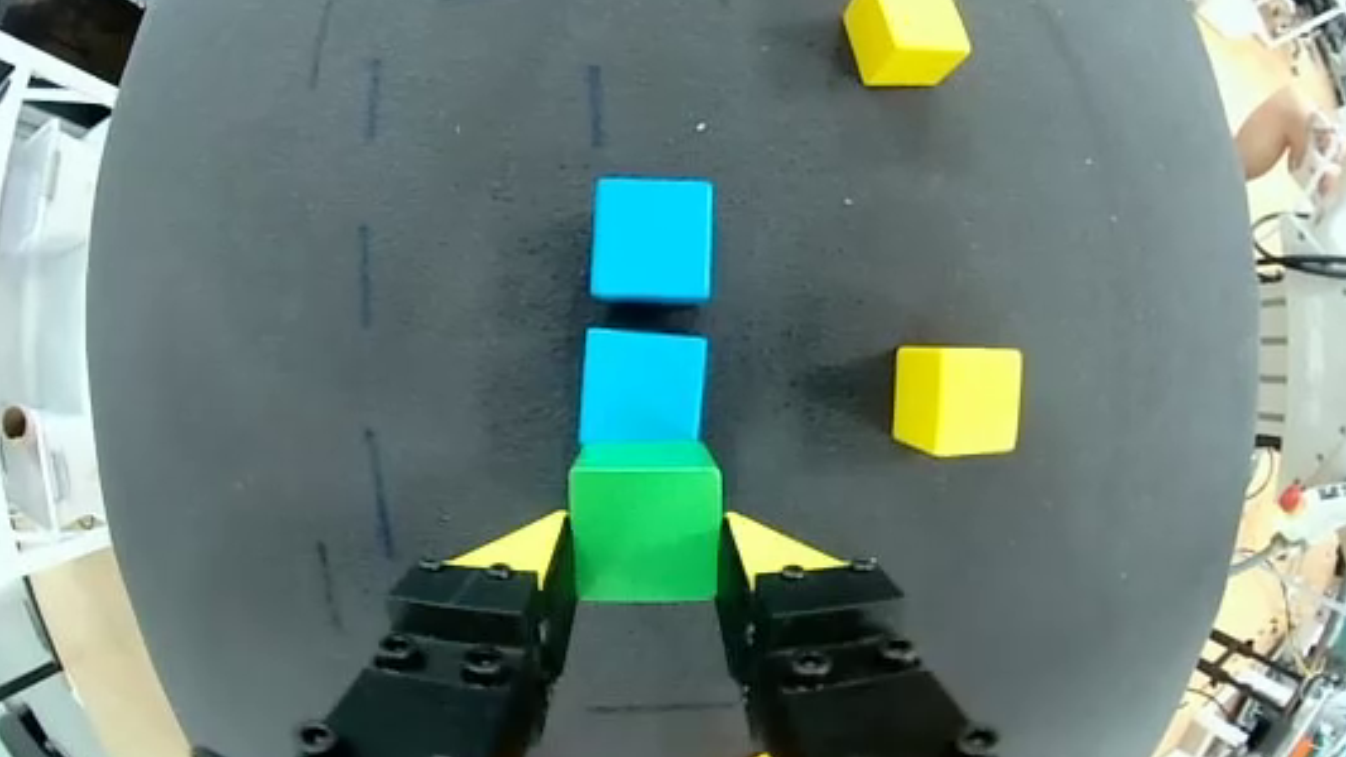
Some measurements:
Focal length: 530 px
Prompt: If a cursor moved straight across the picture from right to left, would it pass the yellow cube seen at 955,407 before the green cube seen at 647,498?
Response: yes

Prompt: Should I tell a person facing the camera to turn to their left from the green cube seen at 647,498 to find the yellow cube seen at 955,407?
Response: yes

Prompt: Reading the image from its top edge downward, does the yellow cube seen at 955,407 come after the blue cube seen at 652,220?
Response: yes

